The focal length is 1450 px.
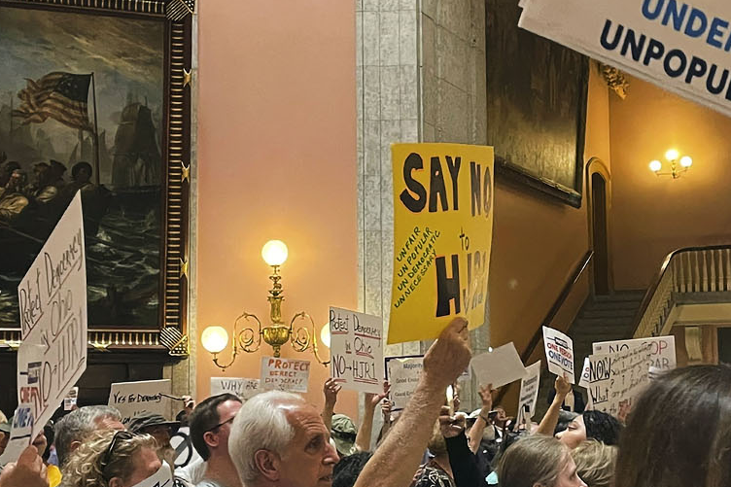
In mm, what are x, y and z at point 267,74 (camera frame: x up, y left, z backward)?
(1803, 1040, -15496)

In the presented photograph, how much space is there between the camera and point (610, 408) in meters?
8.13

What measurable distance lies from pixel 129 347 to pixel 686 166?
12.4 m

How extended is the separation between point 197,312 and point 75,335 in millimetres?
10301

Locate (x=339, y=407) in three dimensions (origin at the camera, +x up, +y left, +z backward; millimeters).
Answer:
(-1691, 263, -14907)

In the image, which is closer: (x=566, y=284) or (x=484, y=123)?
(x=484, y=123)

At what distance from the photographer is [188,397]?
14210 millimetres

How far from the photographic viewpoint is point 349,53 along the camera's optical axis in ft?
51.0

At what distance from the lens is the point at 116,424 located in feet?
19.9

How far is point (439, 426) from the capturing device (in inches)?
263

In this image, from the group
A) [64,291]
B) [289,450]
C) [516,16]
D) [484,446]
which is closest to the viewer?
[289,450]

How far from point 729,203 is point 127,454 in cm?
2026

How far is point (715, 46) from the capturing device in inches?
78.8

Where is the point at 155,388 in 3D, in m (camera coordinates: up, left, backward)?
(-0.73, 1.06, -7.35)

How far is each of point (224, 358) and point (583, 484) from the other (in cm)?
1091

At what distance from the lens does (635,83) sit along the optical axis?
24.6m

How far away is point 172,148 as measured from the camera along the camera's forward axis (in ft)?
49.1

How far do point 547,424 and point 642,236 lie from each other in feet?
59.4

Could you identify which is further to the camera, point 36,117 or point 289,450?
point 36,117

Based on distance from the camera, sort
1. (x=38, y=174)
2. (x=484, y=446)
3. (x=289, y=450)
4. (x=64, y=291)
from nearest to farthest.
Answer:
(x=289, y=450)
(x=64, y=291)
(x=484, y=446)
(x=38, y=174)

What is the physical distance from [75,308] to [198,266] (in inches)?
407

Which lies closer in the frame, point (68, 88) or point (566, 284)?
point (68, 88)

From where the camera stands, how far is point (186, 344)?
14.6m
